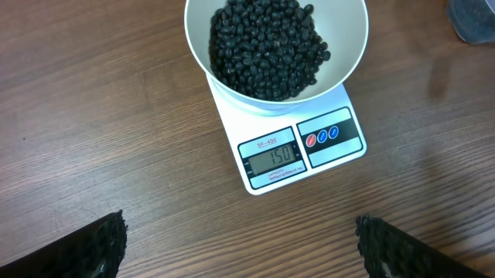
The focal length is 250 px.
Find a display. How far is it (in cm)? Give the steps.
Location: (264, 162)
Opposite edges: (251, 167), (292, 151)
Span in the image = sqrt((292 - 251)^2 + (167 - 151)^2) = 44 px
Real span: about 5.0 cm
Distance from the camera = focal length * real span / span in the image = 250 * 5.0 / 44 = 28.4 cm
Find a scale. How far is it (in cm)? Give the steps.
Location: (289, 145)
Opposite edges: (228, 138), (347, 95)
Span in the image = sqrt((347 - 228)^2 + (138 - 95)^2) = 127 px
Real span: about 15.1 cm
Distance from the camera = focal length * real span / span in the image = 250 * 15.1 / 127 = 29.7 cm
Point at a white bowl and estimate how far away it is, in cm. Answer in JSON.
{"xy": [339, 15], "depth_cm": 26.2}
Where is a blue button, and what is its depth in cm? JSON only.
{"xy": [334, 130], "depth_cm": 29.5}
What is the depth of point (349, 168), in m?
0.308
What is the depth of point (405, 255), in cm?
7.2
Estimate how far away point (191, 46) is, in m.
0.218
